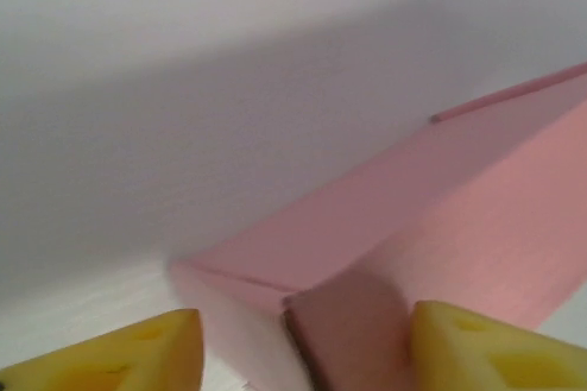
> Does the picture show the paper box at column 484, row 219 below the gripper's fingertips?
no
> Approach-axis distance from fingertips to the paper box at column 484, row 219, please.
around 0.031 m
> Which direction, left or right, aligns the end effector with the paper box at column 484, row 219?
right
